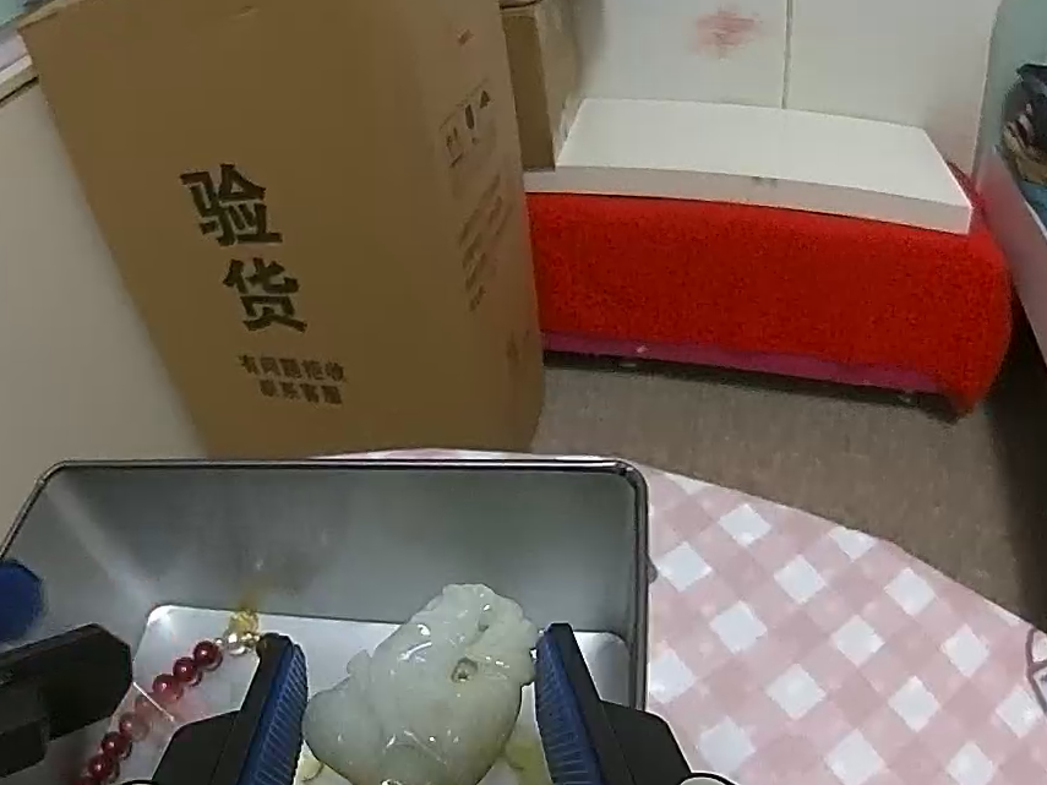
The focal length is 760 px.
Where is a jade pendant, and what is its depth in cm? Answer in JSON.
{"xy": [426, 706], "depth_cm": 12.1}
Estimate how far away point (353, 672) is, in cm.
12.7
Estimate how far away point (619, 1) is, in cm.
108.5
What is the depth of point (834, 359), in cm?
106.5
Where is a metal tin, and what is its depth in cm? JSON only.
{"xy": [376, 521], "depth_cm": 17.1}
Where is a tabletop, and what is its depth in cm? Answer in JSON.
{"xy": [854, 680], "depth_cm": 16.8}
